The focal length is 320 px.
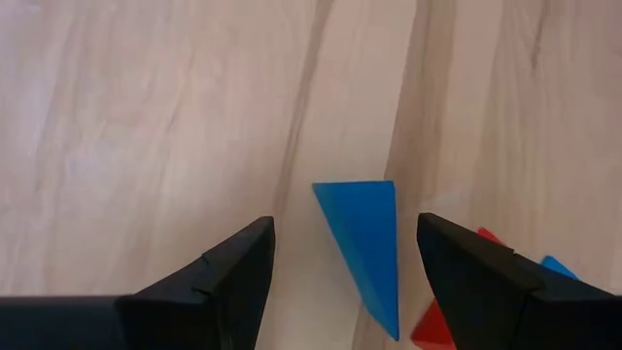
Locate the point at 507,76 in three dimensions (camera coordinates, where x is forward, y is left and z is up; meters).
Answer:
(0.160, -0.100, 0.053)

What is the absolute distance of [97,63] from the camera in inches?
4.83

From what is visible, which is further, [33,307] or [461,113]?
[461,113]

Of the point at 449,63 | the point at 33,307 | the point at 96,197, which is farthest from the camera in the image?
the point at 449,63

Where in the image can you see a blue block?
[364,242]

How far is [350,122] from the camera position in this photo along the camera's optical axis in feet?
0.469

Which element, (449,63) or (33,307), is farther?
(449,63)

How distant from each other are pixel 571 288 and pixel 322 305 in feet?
0.325

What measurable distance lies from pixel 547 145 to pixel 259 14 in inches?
6.26

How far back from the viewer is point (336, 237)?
134 mm

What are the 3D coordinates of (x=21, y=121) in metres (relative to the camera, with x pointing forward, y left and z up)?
(0.117, 0.110, 0.022)

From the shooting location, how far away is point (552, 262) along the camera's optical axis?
16.0 cm

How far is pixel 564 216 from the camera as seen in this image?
6.53 inches

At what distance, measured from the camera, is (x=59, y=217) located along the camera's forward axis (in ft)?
0.391

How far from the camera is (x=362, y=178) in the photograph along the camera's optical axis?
0.471 ft

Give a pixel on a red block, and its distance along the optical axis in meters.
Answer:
[434,329], 0.141 meters

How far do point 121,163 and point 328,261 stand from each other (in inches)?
3.71

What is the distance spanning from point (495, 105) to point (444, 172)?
0.148 ft

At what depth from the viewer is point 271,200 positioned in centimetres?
13.5
